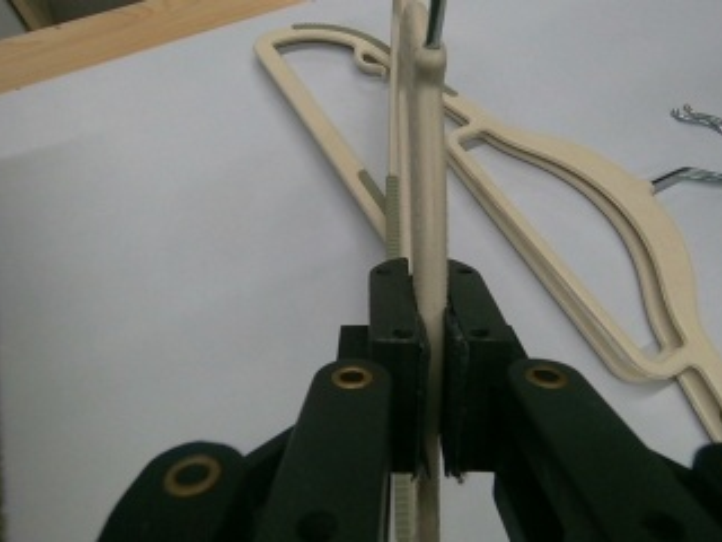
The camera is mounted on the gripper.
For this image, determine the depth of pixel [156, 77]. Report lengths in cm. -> Estimated at 30.7 centimeters.
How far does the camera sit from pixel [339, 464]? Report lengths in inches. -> Pixel [339, 464] sits about 2.2 inches away.
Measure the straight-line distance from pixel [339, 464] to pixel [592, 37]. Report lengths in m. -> Roughly 0.347 meters.
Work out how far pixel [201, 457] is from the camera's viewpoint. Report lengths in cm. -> Looks like 6.0 centimeters.
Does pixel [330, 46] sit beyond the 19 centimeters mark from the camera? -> yes
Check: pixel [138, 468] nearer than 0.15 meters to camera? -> no
